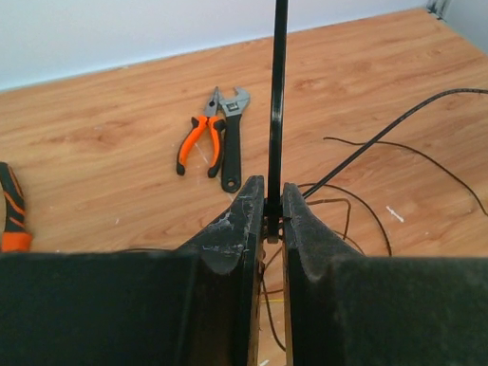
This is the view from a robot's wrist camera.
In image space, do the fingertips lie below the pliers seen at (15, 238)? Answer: No
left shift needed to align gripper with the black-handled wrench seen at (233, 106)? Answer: Yes
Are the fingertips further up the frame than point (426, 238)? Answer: Yes
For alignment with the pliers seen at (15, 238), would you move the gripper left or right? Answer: Left
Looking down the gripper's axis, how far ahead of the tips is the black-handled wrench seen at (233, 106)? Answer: 306 mm
